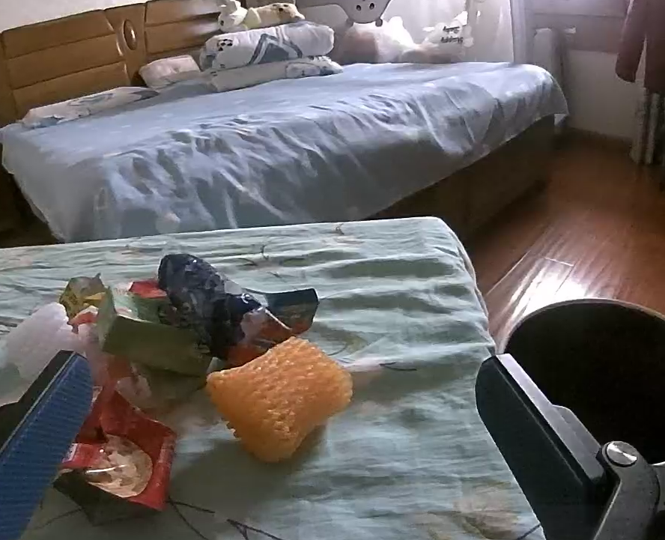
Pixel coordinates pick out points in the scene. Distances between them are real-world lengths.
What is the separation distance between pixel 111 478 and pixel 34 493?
18.3 centimetres

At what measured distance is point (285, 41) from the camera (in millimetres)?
1786

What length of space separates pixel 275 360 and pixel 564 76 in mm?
2628

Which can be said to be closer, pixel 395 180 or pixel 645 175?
pixel 395 180

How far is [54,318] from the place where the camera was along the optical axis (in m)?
0.309

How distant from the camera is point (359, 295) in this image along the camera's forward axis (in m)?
0.412

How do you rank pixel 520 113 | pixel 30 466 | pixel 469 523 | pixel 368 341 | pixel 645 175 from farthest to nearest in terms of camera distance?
pixel 645 175 > pixel 520 113 > pixel 368 341 > pixel 469 523 > pixel 30 466

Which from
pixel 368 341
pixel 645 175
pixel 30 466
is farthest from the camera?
pixel 645 175

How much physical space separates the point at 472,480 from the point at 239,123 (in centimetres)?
81.5

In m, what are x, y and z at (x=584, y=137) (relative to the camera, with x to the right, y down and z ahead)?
(1.480, -0.716, 2.316)

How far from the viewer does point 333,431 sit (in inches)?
11.07

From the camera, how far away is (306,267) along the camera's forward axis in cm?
47.0

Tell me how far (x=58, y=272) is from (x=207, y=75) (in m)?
1.756

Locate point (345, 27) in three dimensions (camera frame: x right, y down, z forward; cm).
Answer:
(9.7, -129.7, 225.4)

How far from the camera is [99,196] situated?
65.9 cm

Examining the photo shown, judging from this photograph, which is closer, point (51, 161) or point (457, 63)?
point (51, 161)

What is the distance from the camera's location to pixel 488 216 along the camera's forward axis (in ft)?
4.793

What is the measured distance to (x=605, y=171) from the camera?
1904 mm

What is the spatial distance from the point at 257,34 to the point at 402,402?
1855 mm

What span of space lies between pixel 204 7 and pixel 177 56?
42.7 cm

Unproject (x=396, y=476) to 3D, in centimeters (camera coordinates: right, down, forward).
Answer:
(3.9, 11.9, 24.7)

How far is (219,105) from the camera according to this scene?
1.296m
